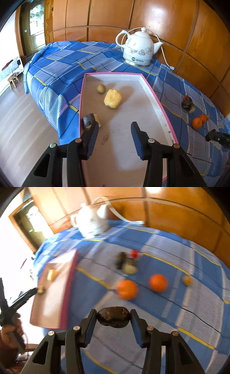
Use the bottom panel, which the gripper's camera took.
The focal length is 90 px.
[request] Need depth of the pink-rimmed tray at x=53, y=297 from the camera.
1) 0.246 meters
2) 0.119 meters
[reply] 1
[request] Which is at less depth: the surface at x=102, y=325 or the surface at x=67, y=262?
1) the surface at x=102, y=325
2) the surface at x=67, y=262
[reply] 1
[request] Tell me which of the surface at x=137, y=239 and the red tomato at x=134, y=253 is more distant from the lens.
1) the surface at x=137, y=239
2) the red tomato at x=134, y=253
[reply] 1
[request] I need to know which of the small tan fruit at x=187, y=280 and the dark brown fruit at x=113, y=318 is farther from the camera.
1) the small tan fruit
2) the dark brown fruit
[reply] 1
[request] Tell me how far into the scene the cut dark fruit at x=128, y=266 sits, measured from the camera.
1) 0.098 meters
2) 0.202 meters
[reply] 2
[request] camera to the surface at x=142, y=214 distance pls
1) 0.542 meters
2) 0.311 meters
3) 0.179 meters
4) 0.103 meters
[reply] 2
